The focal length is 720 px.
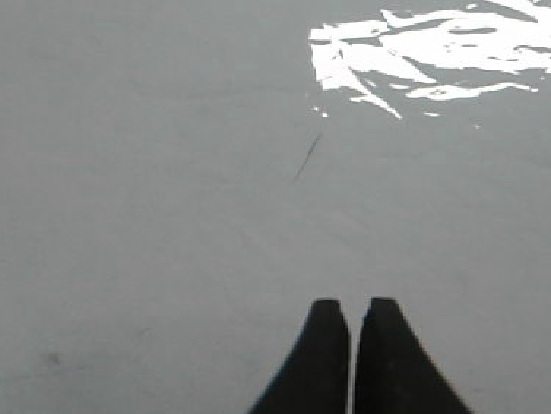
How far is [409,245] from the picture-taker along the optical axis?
0.674ft

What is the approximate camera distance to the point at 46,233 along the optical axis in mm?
213

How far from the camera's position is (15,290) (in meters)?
0.209

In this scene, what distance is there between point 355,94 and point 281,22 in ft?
0.114

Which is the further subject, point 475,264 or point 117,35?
point 117,35

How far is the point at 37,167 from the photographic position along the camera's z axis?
8.64 inches

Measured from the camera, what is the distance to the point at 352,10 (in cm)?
22.9

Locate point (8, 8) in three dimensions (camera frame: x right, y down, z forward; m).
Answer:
(-0.084, -0.063, 0.235)

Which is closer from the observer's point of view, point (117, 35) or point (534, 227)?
point (534, 227)

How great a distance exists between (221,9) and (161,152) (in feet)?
0.170

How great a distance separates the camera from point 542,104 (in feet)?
0.707

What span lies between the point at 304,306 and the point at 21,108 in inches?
4.10

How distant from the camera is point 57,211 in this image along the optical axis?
21.5cm

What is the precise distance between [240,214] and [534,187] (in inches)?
3.42

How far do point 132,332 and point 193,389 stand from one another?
2.3cm

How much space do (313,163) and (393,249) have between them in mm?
35

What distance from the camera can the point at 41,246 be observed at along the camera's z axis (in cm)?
21.2

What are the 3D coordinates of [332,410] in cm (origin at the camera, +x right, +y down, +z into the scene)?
(0.7, 2.3, 8.4)

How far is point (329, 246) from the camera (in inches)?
8.15

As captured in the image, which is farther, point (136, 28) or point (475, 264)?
point (136, 28)

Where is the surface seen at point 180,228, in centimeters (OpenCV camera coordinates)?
(-2.7, 0.6, 21.1)
